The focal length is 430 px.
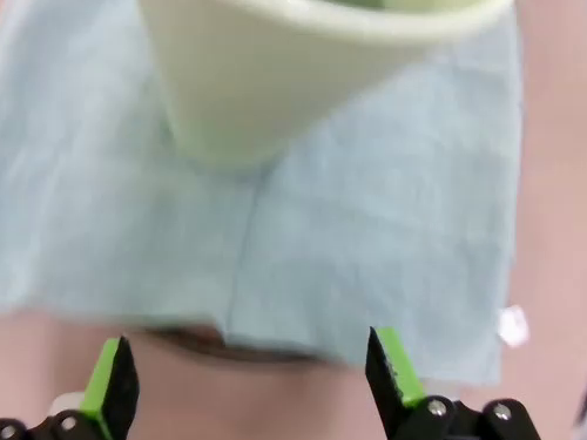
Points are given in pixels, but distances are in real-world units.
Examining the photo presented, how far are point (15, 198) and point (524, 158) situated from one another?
1.042ft

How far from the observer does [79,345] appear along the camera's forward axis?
191 mm

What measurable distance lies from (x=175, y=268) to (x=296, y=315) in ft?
0.210

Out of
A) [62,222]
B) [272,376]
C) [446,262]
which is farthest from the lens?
[446,262]

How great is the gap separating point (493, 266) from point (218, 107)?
19.6 centimetres

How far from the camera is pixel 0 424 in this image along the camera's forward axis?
8.0 cm

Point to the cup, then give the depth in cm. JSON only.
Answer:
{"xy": [316, 26], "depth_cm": 6.1}

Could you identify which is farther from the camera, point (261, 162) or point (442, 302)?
point (442, 302)

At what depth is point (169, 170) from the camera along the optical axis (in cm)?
20.6

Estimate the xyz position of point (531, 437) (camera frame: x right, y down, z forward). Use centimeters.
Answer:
(5.8, 5.2, 8.2)

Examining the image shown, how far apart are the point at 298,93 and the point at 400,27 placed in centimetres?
3.7

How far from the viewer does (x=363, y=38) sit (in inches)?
2.51

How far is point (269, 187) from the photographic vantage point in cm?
21.8

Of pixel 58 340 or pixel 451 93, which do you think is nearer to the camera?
pixel 58 340

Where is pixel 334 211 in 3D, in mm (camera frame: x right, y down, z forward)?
(22, -4, 226)

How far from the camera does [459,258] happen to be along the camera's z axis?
0.773 ft

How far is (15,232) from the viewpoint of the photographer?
17.0cm

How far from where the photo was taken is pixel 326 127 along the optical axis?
229 millimetres
